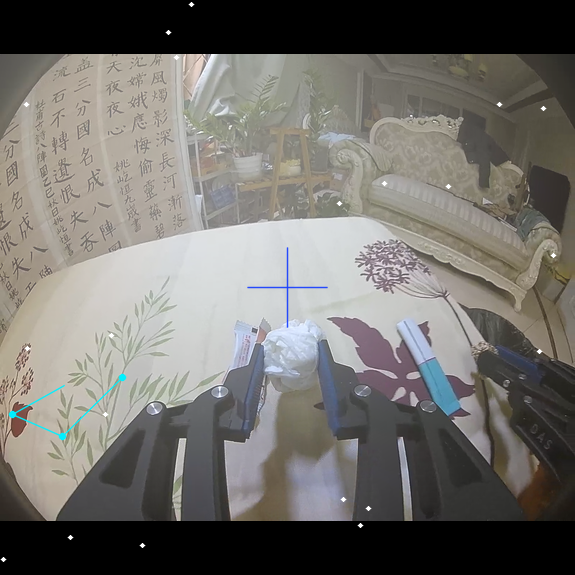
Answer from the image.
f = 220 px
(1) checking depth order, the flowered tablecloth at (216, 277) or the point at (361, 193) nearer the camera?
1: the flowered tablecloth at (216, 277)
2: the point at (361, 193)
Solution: 1
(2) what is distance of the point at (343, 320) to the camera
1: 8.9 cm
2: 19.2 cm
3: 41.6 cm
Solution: 2
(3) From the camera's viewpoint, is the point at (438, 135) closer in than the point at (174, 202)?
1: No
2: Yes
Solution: 1
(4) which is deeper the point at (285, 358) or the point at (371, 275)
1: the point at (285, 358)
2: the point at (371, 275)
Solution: 2
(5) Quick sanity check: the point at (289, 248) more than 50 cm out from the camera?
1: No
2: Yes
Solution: 1
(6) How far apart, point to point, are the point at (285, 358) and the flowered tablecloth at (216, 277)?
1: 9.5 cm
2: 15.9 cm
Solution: 2
